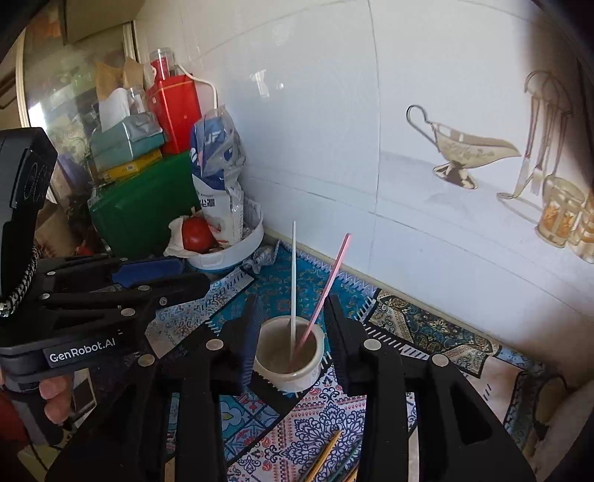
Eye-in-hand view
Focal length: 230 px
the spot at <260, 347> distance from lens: 0.276 m
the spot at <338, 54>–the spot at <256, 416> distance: 0.493 m
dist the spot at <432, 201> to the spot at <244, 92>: 0.347 m
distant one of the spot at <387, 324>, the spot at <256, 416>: the spot at <387, 324>
